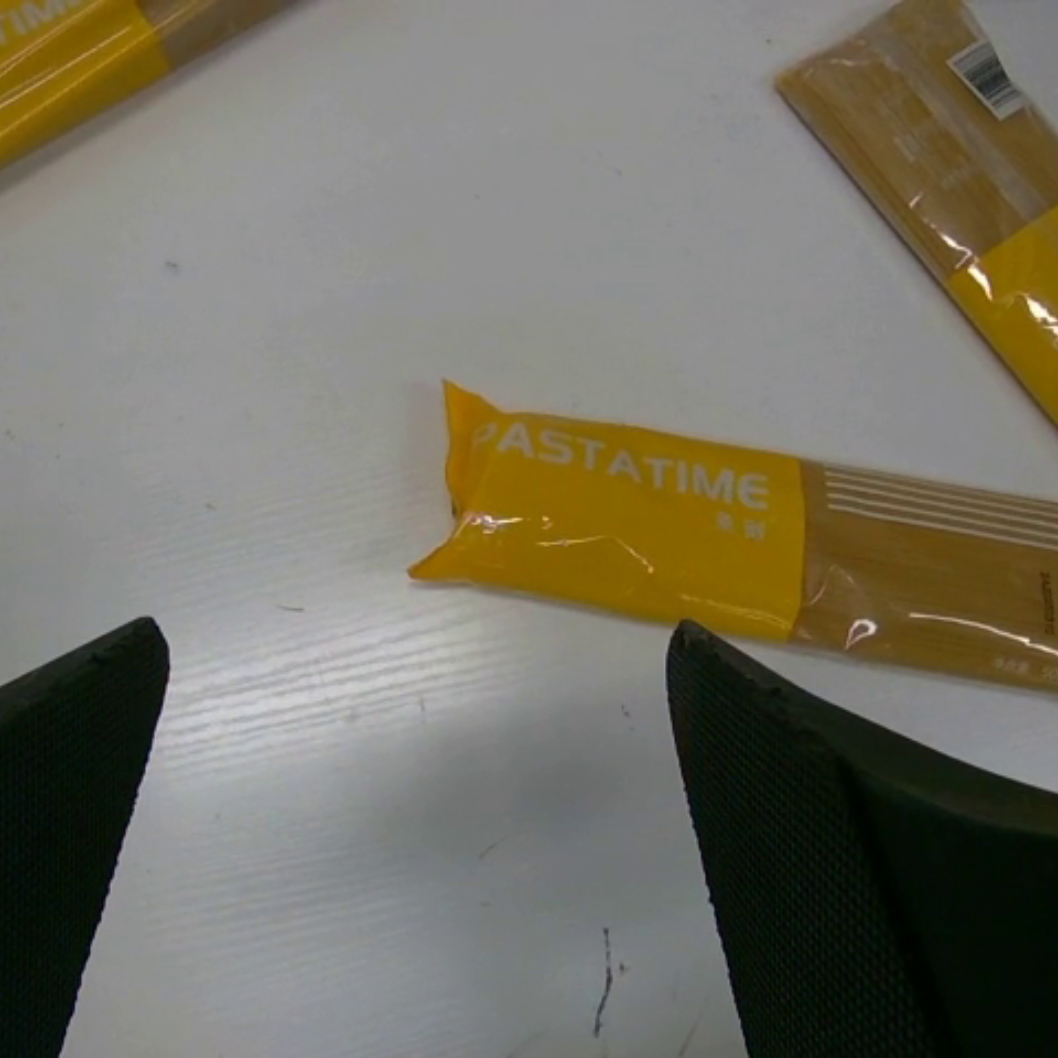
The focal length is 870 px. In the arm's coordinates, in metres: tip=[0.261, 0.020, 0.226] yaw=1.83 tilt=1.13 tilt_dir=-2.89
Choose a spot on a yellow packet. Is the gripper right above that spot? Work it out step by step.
Yellow packet: pixel (629, 519)
Spot straight below the gripper: (430, 702)
Gap right in the image ≈ 0.077 m
Gap up in the image ≈ 0.069 m
Image right, in the arm's axes = (cos(yaw), sin(yaw)) = (cos(1.83), sin(1.83)) = (-0.256, 0.967)
Image up, in the arm's axes = (-sin(yaw), cos(yaw)) = (-0.967, -0.256)
Move = gap right × image right + gap up × image up = 0.077 × (-0.256, 0.967) + 0.069 × (-0.967, -0.256) = (-0.086, 0.057) m
New position = tip + move = (0.261, 0.020) + (-0.086, 0.057) = (0.175, 0.077) m
Length of the move = √((-0.086)² + 0.057²) = 0.103 m
Lined up (within 0.02 m)? 0.103 ≥ 0.02, so no
